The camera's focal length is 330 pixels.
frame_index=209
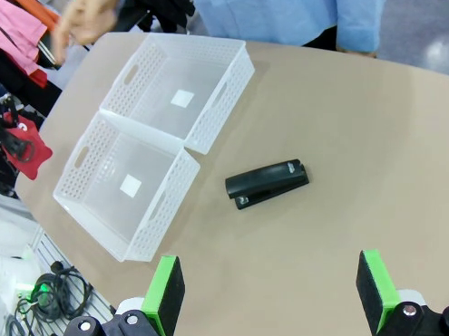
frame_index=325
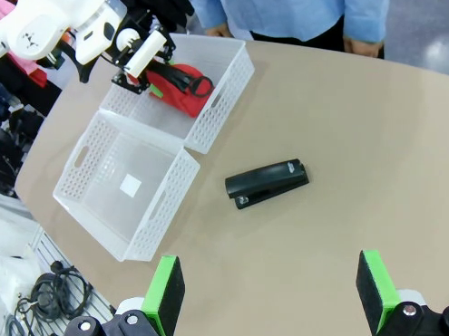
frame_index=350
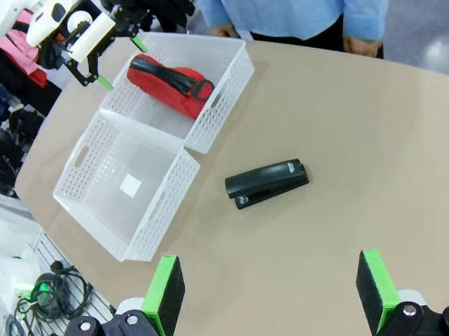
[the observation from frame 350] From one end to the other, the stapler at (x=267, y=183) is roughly one hundred fifteen millimetres.
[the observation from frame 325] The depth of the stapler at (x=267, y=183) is four hundred sixty-two millimetres.
